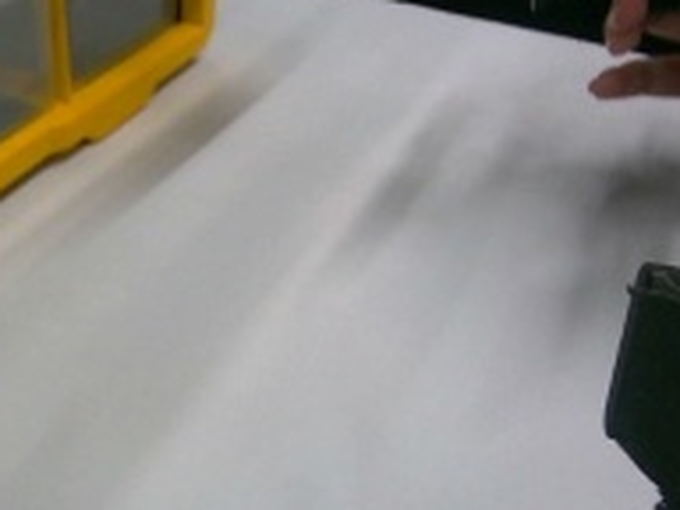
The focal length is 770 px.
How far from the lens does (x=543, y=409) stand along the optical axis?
11.43 inches

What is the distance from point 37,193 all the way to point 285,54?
20.4cm

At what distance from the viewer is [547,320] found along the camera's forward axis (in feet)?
1.078

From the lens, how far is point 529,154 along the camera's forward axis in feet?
1.410

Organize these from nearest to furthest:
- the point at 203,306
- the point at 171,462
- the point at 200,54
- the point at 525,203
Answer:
the point at 171,462
the point at 203,306
the point at 525,203
the point at 200,54

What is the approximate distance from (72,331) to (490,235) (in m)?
0.192

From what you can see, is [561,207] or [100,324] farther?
[561,207]

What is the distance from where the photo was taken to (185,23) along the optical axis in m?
0.451

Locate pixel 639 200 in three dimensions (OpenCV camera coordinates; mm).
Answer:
(141, -26, 407)

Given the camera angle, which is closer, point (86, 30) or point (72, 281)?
point (72, 281)

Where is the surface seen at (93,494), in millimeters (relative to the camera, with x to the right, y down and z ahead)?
(-76, 74, 227)

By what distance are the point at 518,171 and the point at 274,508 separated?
0.240 meters

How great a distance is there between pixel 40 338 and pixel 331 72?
27.0 cm

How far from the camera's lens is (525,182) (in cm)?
40.7

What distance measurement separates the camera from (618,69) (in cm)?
40.0

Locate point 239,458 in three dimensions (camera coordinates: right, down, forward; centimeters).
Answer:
(-3.3, 6.6, 24.7)

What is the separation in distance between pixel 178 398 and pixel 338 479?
6.1cm

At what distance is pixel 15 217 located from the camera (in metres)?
0.326

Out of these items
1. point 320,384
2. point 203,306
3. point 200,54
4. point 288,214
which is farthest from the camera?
point 200,54

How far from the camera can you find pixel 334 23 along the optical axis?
0.535 m

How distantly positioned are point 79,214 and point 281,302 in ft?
0.341

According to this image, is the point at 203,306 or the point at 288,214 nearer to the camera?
the point at 203,306

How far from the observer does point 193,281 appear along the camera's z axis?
31.1cm
